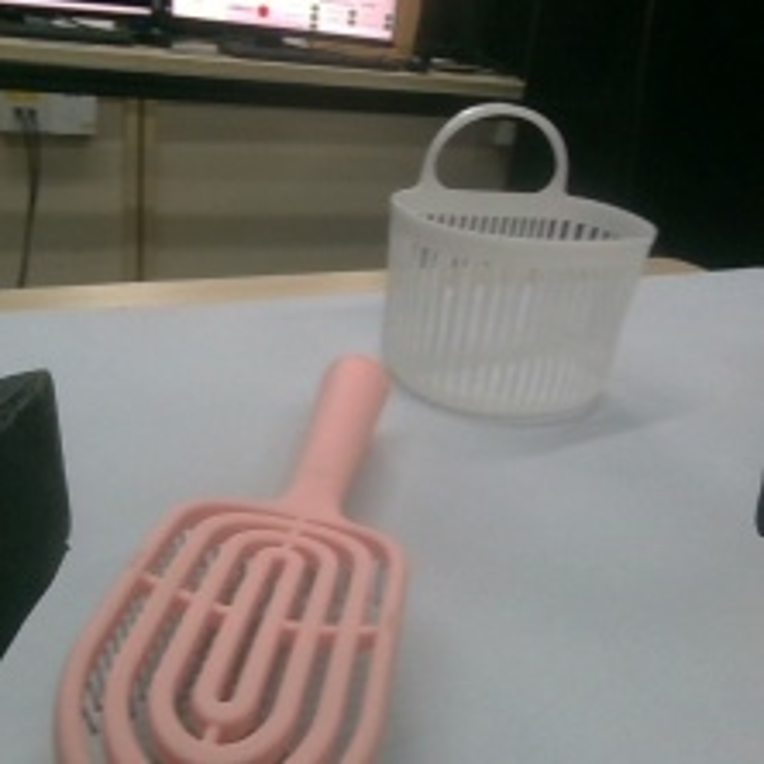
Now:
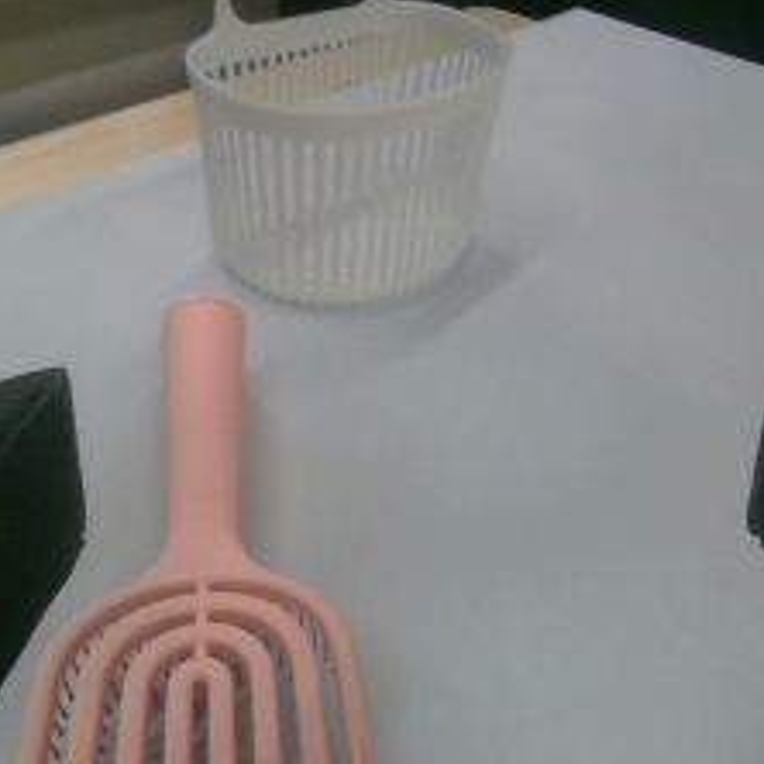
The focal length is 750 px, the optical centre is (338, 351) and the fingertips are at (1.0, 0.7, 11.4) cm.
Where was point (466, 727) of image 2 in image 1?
[492, 707]
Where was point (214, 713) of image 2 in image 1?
[284, 577]
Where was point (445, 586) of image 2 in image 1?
[506, 610]
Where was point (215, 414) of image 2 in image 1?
[347, 429]
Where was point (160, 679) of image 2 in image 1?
[248, 552]
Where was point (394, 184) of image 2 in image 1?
[540, 338]
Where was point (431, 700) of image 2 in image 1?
[468, 680]
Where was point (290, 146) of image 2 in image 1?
[453, 262]
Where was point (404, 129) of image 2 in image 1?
[547, 266]
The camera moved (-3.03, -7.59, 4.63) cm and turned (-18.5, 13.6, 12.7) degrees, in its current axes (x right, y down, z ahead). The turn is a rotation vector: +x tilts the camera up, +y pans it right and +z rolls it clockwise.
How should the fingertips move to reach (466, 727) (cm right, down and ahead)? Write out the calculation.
Same point in image 1: (492, 707)
Lens distortion: small
Corrected for the turn = (492, 707) rotated by (18.5, -13.6, -12.7) degrees = (347, 419)
Parallax in y = 419 - 727 = -308 px
Pixels from centre = 419 - 351 = 68 px
Depth = (focal length · move down - pixels from centre · move ahead) / parallax = (750 · (-7.59) - 68 · 4.63) / (-308) = (-5692.5 - 314.84) / (-308) = -6007.34 / (-308) = 19.5 cm
Right of the camera = (x - centre x) · depth / focal length = (466 - 338) · 19.5 / 750 = 3.3 cm
Down from the camera = (y - centre y) · depth / focal length = (727 - 351) · 19.5 / 750 = 9.8 cm
From the fingertips = (right, down, depth) - fingertips = (3.3, 9.8, 19.5) - (1.0, 0.7, 11.4) = (2.3, 9.1, 8.1) cm
Is that point where the fingertips would close? no
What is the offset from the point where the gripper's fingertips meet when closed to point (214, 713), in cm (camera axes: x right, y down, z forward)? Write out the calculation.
Same point in image 1: (284, 577)
Lens distortion: small
Corrected for the turn = (284, 577) rotated by (18.5, -13.6, -12.7) degrees = (130, 359)
Parallax in y = 359 - 713 = -354 px
Pixels from centre = 359 - 351 = 8 px
Depth = (focal length · move down - pixels from centre · move ahead) / parallax = (750 · (-7.59) - 8 · 4.63) / (-354) = (-5692.5 - 37.04) / (-354) = -5729.54 / (-354) = 16.2 cm
Right of the camera = (x - centre x) · depth / focal length = (214 - 338) · 16.2 / 750 = -2.7 cm
Down from the camera = (y - centre y) · depth / focal length = (713 - 351) · 16.2 / 750 = 7.8 cm
From the fingertips = (right, down, depth) - fingertips = (-2.7, 7.8, 16.2) - (1.0, 0.7, 11.4) = (-3.7, 7.1, 4.8) cm
Is that point where the fingertips would close? no
